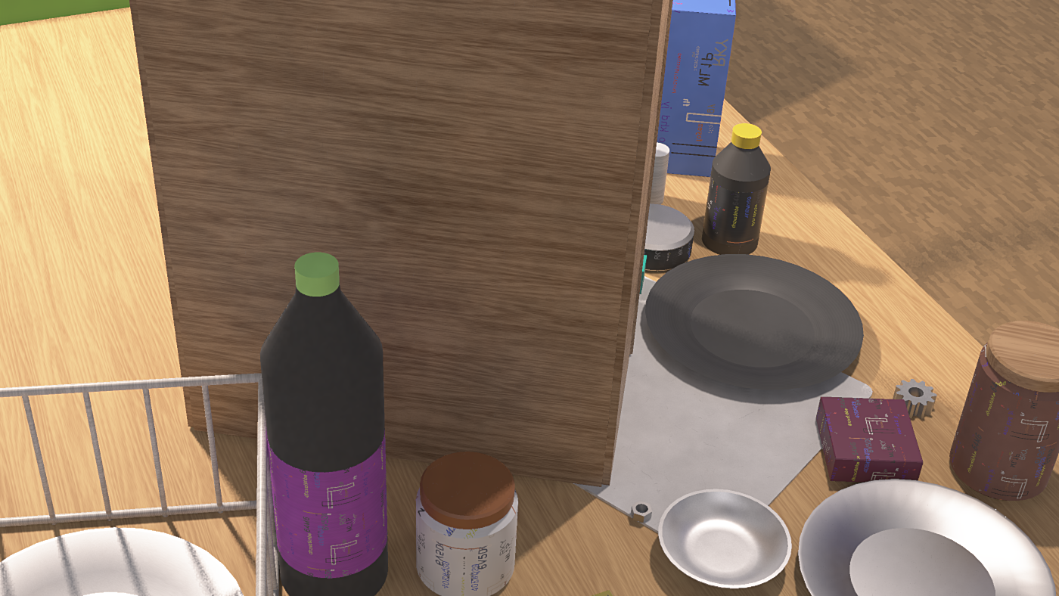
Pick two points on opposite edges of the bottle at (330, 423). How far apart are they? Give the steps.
Real size: about 8.6 cm
Edge pixels: (266, 425), (384, 422)
Size in the image = sqrt((384 - 266)^2 + (425 - 422)^2) = 118 px
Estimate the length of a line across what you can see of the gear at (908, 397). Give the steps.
Real size: about 3.7 cm
Edge pixels: (894, 394), (933, 403)
Size in the image = sqrt((933 - 894)^2 + (403 - 394)^2) = 40 px
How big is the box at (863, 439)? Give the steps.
Real size: about 8.5 cm
Edge pixels: (821, 438), (917, 441)
Size in the image = sqrt((917 - 821)^2 + (441 - 438)^2) = 96 px
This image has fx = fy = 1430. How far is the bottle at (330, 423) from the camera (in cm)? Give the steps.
Distance from the camera = focal length * real size / size in the image = 1430 * 8.6 / 118 = 104.2 cm
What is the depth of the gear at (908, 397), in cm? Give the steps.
Distance from the camera = focal length * real size / size in the image = 1430 * 3.7 / 40 = 132.3 cm
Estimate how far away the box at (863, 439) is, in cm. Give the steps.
Distance from the camera = focal length * real size / size in the image = 1430 * 8.5 / 96 = 126.6 cm
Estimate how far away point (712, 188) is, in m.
1.520
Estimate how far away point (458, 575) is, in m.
1.132
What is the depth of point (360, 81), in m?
1.050
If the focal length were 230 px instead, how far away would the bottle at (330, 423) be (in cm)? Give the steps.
Distance from the camera = focal length * real size / size in the image = 230 * 8.6 / 118 = 16.8 cm
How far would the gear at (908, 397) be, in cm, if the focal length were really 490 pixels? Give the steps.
Distance from the camera = focal length * real size / size in the image = 490 * 3.7 / 40 = 45.3 cm
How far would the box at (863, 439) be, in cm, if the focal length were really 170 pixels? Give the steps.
Distance from the camera = focal length * real size / size in the image = 170 * 8.5 / 96 = 15.1 cm
